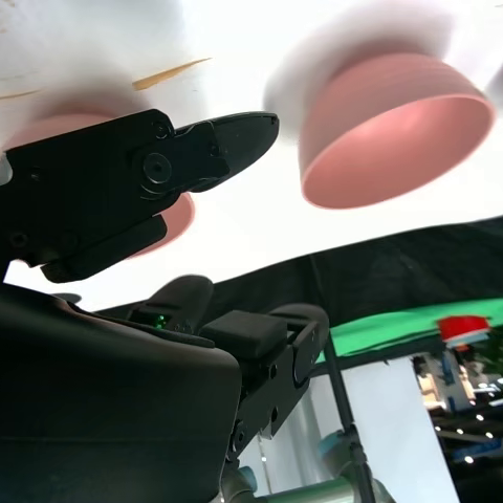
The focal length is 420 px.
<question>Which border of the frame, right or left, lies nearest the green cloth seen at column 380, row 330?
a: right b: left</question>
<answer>a</answer>
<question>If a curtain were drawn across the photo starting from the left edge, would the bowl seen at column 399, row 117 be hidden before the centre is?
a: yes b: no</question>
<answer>b</answer>
